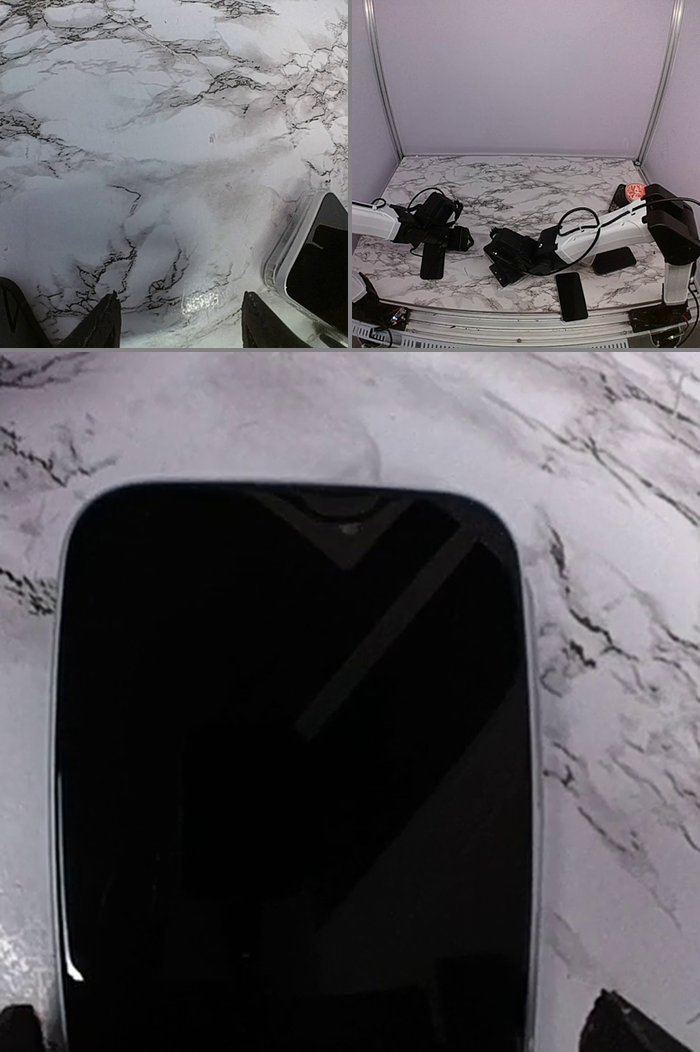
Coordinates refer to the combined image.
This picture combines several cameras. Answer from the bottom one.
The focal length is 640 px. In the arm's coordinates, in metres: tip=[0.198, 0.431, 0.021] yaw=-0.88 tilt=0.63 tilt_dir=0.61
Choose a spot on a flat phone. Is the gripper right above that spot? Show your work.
Flat phone: at (296, 802)
Where the gripper would land: (315, 1046)
Gap right in the image ≈ -0.004 m
Gap up in the image ≈ 0.039 m
Image right, in the arm's axes = (cos(yaw), sin(yaw)) = (cos(-0.88), sin(-0.88)) = (0.637, -0.771)
Image up, in the arm's axes = (-sin(yaw), cos(yaw)) = (0.771, 0.637)
Move = gap right · image right + gap up · image up = -0.004 · (0.637, -0.771) + 0.039 · (0.771, 0.637) = (0.028, 0.028) m
Target = tip + move = (0.198, 0.431) + (0.028, 0.028) = (0.226, 0.459) m
Length of the move = √(0.028² + 0.028²) = 0.040 m
Lined up (within 0.02 m)? 0.040 ≥ 0.02, so no
